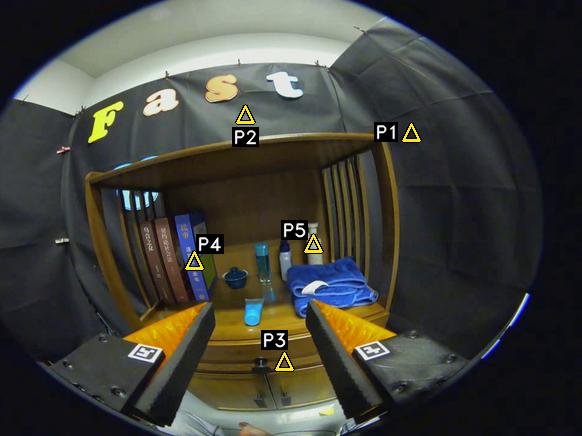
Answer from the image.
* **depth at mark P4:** 46.8 centimeters
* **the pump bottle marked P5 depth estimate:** 60.6 centimeters
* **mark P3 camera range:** 29.8 centimeters
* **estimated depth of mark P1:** 80.0 centimeters
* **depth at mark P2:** 112.0 centimeters
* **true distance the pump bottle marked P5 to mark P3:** 39.6 centimeters
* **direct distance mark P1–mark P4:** 115.0 centimeters
